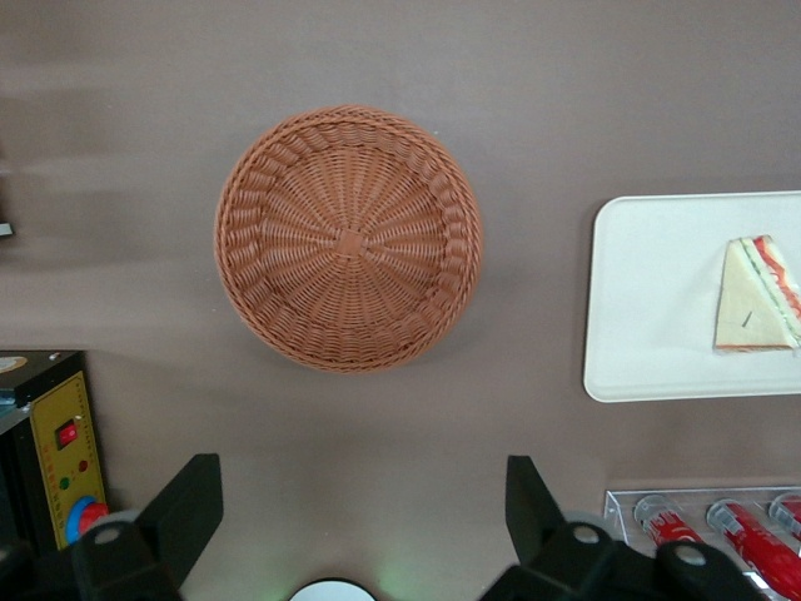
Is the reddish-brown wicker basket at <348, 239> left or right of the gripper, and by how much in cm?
5.0 to the left
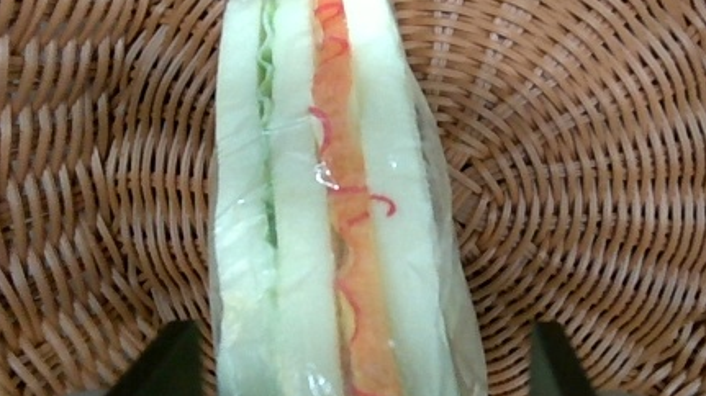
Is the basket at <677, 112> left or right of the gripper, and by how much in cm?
9.9 to the right
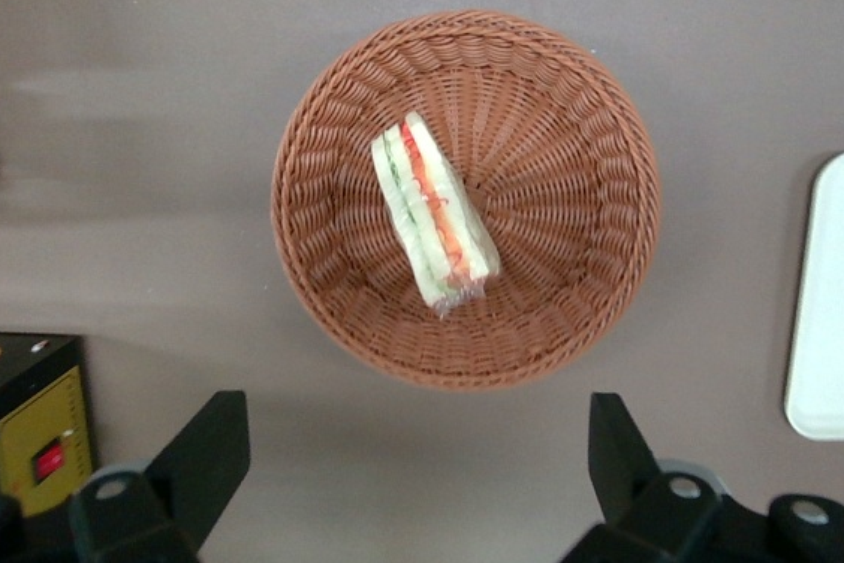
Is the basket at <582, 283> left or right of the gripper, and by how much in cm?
11.0 to the right
